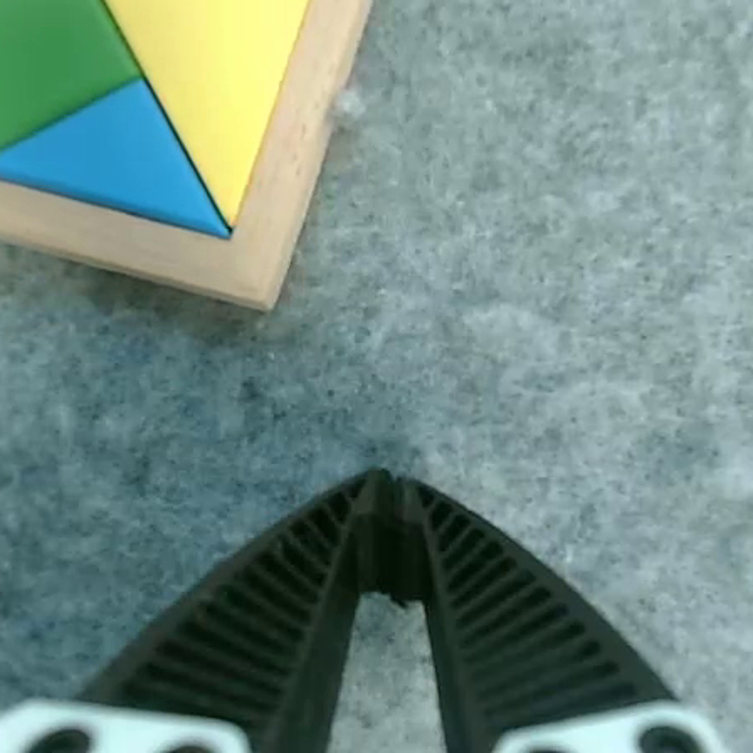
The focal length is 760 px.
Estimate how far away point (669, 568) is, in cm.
13.0
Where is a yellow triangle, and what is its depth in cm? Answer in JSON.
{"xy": [207, 14], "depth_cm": 13.6}
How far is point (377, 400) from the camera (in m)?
0.134
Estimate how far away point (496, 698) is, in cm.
8.1
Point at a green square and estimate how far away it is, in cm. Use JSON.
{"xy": [15, 42], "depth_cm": 13.4}
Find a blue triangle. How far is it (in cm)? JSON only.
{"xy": [113, 155], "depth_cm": 13.1}
